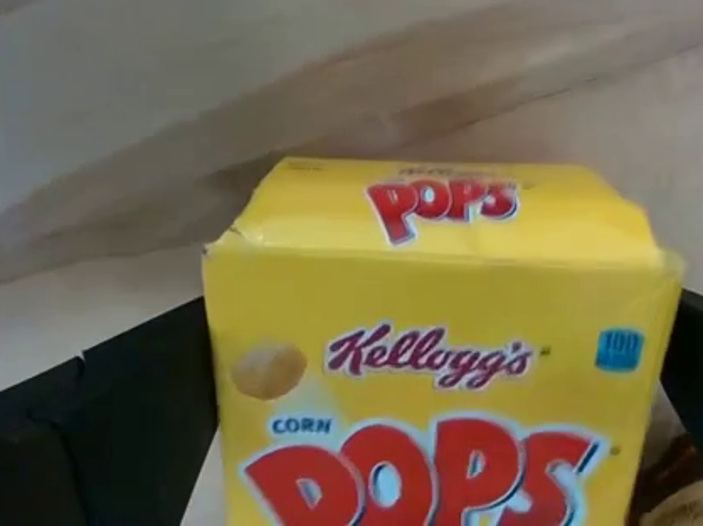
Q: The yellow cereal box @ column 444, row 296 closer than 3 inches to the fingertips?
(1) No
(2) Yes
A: (2) Yes
